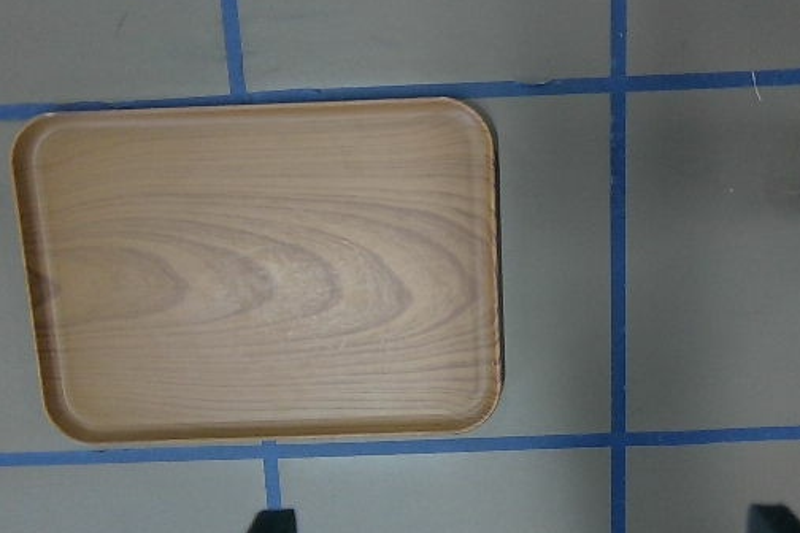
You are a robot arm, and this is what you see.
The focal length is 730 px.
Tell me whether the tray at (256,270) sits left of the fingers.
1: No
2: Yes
2: Yes
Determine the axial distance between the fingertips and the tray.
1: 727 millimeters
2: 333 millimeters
2: 333 millimeters
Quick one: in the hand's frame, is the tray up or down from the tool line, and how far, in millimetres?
up: 16 millimeters
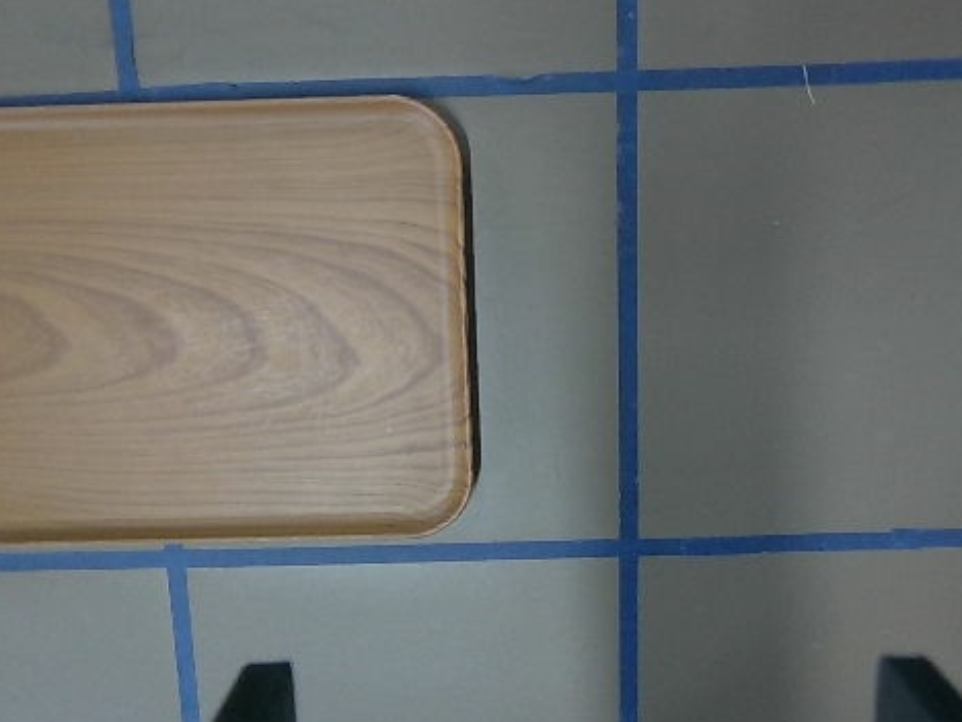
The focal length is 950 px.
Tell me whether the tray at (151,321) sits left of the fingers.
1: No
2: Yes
2: Yes
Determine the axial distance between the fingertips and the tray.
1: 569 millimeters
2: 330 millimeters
2: 330 millimeters
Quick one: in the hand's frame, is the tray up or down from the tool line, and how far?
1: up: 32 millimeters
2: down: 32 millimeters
1: up: 32 millimeters
